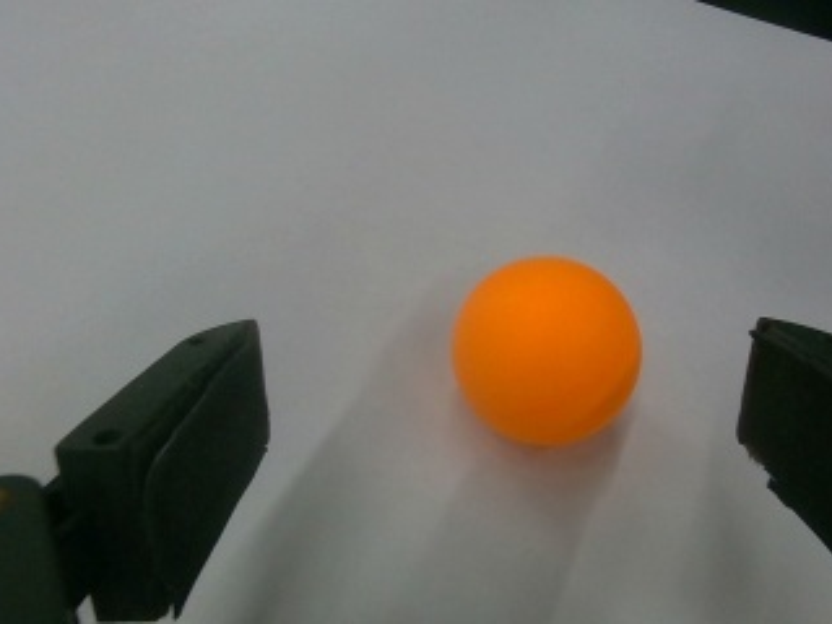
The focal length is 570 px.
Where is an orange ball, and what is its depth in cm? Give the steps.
Position in the image: (547, 339)
Edge pixels: (453, 351), (640, 351)
Apparent size = 640 - 453 = 187 px
Actual size ≈ 3.7 cm
Distance = focal length * actual size / apparent size = 570 * 3.7 / 187 = 11.3 cm
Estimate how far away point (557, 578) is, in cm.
11.3
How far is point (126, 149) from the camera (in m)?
0.182
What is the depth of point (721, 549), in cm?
12.1
